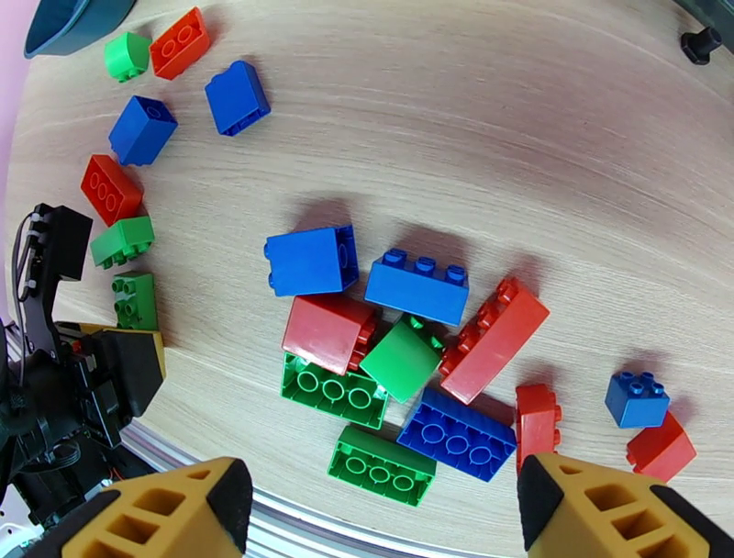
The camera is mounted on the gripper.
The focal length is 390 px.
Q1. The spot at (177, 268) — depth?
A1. Around 9.8 inches

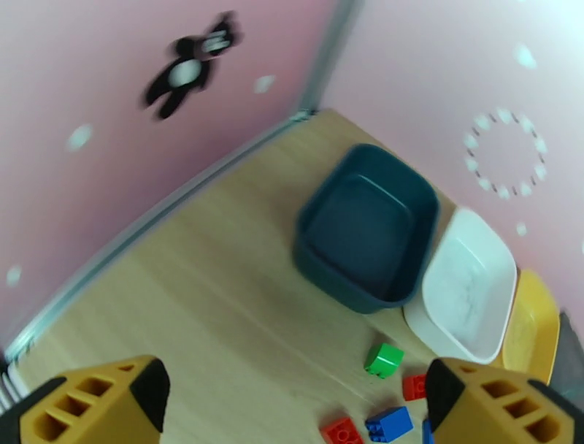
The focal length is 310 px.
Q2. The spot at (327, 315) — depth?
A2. Around 14.0 inches

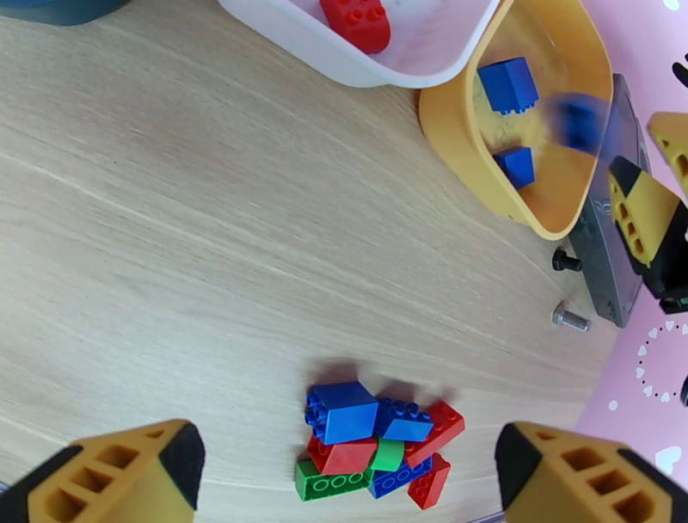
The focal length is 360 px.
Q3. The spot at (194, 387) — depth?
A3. Around 8.3 inches

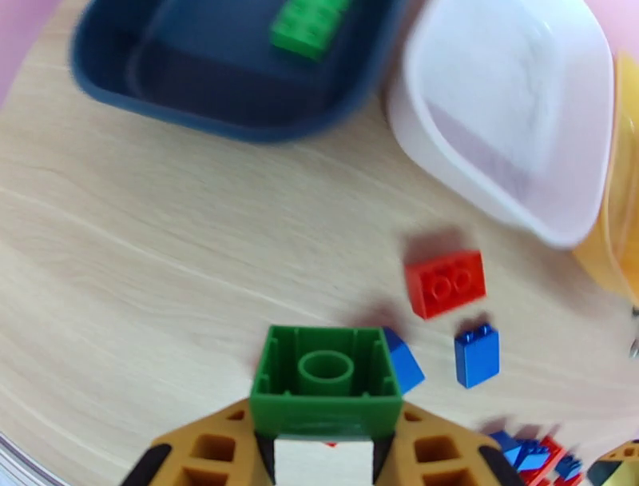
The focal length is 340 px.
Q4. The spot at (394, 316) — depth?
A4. Around 8.4 inches

